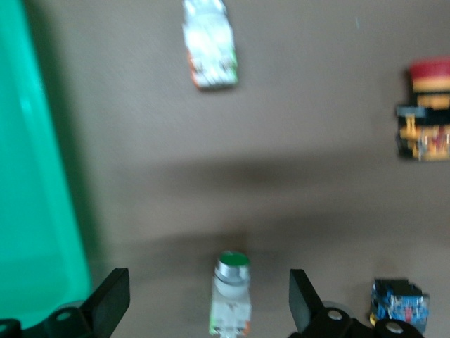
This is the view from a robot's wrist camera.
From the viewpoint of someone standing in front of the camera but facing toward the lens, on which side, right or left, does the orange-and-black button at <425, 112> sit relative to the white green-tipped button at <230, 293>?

left

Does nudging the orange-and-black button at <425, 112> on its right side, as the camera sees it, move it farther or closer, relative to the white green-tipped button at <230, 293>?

closer

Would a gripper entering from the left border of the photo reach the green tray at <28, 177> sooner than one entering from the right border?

yes

